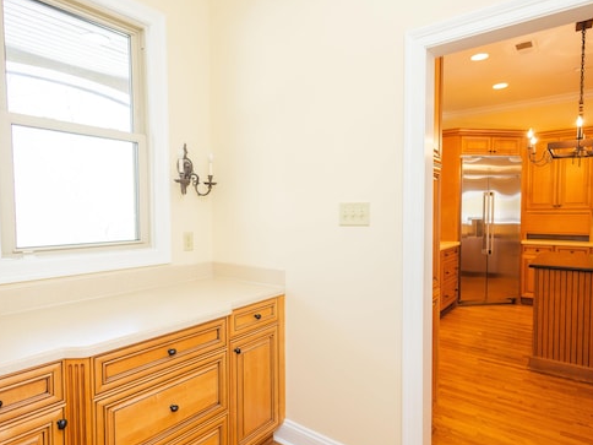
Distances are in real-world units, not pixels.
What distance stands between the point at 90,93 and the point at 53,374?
144 centimetres

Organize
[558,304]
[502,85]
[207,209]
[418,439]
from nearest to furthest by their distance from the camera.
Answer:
1. [418,439]
2. [207,209]
3. [558,304]
4. [502,85]

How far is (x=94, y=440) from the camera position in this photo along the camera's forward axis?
4.11 feet

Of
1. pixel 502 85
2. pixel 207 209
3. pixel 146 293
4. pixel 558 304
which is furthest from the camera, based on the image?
pixel 502 85

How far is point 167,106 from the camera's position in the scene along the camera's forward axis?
2.18 meters

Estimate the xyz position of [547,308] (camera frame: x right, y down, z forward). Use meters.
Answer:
(2.12, 0.73, 3.07)

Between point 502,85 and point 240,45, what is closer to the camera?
point 240,45

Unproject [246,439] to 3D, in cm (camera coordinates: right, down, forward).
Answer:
(-25, 111, 184)

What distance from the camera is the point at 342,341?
6.24 ft

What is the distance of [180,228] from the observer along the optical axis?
228 cm

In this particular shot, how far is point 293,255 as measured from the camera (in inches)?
81.8

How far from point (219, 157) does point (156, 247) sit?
0.72m

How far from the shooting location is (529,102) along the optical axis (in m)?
5.15

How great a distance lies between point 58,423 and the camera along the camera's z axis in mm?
1189

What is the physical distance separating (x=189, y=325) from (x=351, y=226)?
0.90 metres

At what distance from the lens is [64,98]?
184 cm

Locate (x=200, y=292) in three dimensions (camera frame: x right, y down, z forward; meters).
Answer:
(-0.53, 0.39, 1.99)

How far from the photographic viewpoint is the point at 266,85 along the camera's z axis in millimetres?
2166

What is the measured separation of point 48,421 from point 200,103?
1.89 m

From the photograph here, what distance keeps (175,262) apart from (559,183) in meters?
5.34

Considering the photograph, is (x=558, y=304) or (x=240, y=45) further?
(x=558, y=304)

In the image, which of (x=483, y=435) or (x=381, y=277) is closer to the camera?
(x=381, y=277)

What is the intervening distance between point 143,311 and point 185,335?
237 mm
